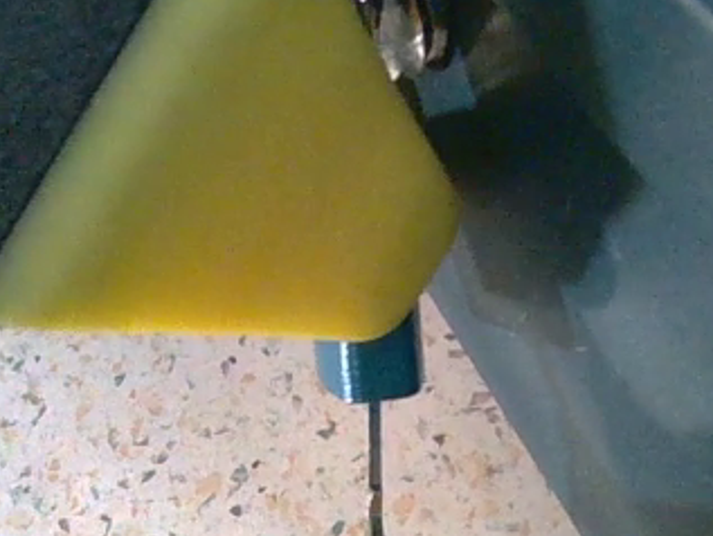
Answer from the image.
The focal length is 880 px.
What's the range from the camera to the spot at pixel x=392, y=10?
3.6 inches.
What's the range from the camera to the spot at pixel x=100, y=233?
2.2 inches.
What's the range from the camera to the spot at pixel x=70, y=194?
2.2 inches.
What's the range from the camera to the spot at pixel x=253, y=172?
2.4 inches.
